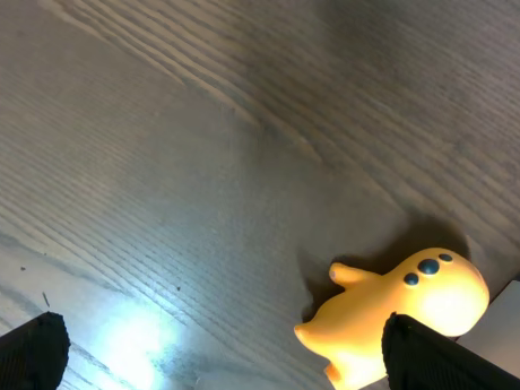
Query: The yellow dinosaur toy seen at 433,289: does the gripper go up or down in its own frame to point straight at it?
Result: down
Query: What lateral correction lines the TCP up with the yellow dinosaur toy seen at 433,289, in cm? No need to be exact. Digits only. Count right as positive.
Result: 15
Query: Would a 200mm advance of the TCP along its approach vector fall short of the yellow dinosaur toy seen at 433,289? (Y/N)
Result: N
